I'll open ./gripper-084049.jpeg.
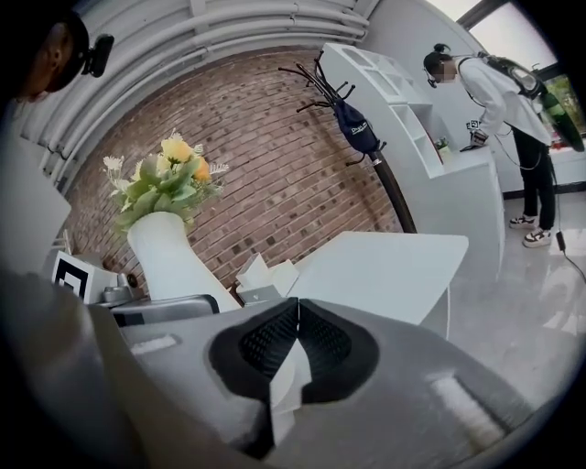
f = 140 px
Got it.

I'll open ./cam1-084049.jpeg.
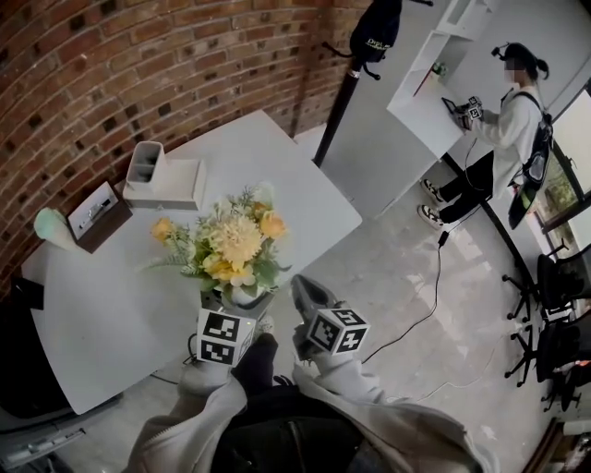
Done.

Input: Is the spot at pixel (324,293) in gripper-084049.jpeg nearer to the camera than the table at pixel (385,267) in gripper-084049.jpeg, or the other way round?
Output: The table at pixel (385,267) in gripper-084049.jpeg
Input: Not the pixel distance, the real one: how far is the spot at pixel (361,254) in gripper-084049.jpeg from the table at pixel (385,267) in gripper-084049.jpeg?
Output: 13.1 cm
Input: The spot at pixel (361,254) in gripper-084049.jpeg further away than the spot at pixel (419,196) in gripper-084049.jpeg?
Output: No
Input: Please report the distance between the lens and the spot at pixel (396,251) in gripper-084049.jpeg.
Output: 34.1 cm
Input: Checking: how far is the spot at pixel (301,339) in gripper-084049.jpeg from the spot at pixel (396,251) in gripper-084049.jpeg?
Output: 37.7 cm
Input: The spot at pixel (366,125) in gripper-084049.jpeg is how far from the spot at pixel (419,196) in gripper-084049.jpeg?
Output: 61.5 cm
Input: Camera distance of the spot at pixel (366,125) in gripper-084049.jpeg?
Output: 51.1 cm
